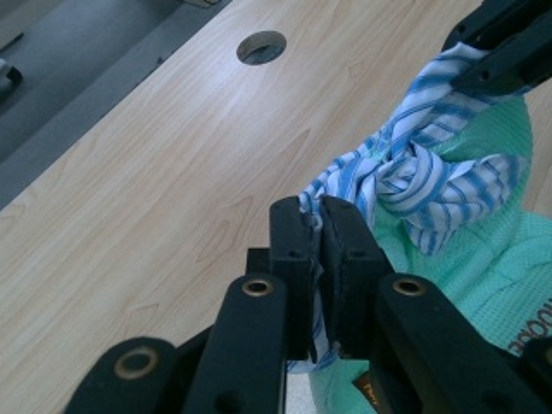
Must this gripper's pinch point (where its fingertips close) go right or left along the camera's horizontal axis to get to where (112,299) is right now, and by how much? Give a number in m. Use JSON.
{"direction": "left", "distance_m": 0.121}

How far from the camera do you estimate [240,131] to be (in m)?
0.31

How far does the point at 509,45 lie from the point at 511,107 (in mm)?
32

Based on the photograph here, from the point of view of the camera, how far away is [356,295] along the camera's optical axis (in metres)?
0.08

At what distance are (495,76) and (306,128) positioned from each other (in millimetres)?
181

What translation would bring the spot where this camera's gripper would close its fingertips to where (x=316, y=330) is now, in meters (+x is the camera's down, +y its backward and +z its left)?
(0.022, 0.023, -0.002)

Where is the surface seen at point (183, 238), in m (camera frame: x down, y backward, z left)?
(0.023, -0.269, 0.066)

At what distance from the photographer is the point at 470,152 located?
0.14 meters

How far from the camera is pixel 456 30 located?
0.14m

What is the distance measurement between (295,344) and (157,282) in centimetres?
19.8

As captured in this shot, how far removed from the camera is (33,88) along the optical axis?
1.36 metres

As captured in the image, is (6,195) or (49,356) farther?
(6,195)

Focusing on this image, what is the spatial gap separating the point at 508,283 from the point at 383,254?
170 mm

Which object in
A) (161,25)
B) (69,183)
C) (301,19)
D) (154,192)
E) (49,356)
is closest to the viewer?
(49,356)

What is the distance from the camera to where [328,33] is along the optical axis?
346mm

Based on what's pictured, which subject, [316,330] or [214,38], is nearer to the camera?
[316,330]

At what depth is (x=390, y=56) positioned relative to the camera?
315 mm

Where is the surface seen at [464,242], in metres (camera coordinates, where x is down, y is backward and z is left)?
(0.019, -0.197, -0.099)

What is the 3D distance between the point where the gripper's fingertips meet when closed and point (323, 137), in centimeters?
18.7

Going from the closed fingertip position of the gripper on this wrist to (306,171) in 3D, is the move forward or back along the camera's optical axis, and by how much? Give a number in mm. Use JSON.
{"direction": "forward", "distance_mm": 162}

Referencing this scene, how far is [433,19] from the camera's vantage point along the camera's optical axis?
32.6 centimetres

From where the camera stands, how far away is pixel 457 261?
0.657 feet

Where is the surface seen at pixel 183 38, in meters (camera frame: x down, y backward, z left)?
(-0.593, -1.312, 0.326)

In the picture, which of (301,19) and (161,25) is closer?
(301,19)

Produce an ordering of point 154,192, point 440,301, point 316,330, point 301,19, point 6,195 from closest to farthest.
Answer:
point 440,301 < point 316,330 < point 154,192 < point 301,19 < point 6,195

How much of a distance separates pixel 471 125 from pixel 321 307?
96 millimetres

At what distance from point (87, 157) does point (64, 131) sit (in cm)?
103.4
